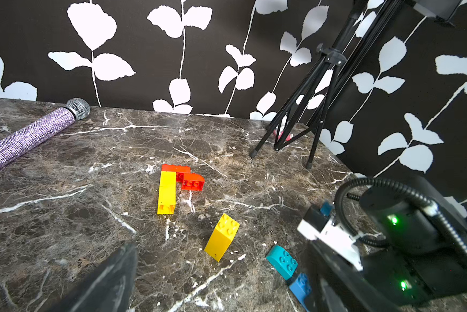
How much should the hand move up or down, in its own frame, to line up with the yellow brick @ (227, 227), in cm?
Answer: 14.8 cm down
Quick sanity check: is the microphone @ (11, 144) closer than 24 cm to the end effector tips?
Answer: no
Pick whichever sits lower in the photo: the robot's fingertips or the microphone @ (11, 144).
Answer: the robot's fingertips
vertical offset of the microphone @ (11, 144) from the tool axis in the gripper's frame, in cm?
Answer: 5.9 cm down
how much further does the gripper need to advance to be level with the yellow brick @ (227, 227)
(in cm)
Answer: 13.8 cm
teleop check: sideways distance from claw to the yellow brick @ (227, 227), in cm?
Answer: 1.4 cm right
